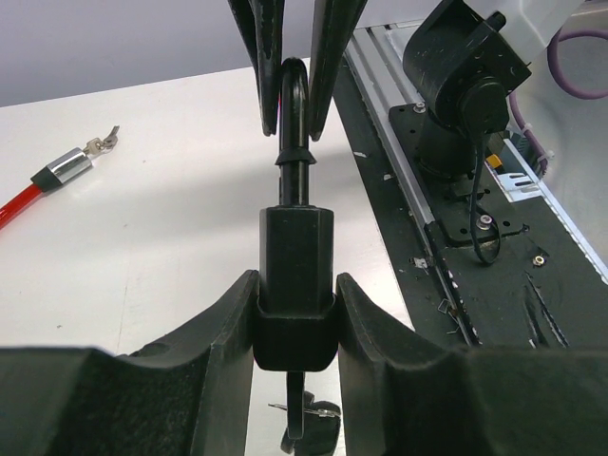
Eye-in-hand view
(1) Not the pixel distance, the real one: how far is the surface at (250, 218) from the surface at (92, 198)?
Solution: 18.2 centimeters
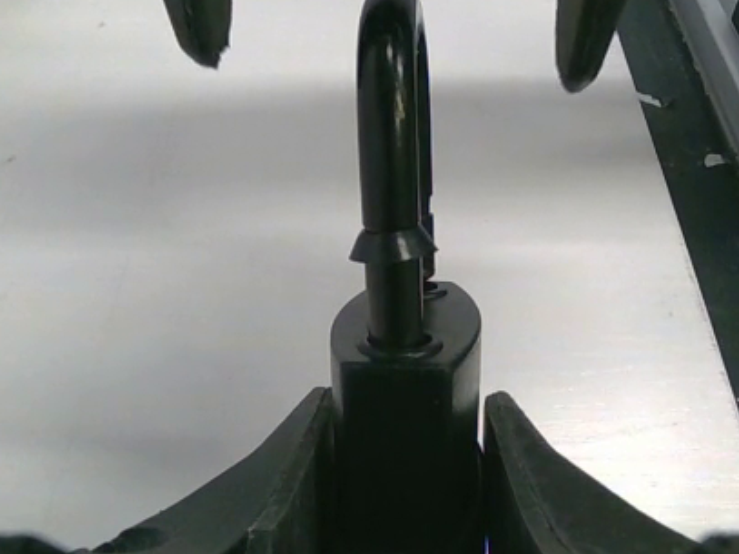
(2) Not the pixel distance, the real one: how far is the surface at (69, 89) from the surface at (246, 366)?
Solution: 16.8 centimeters
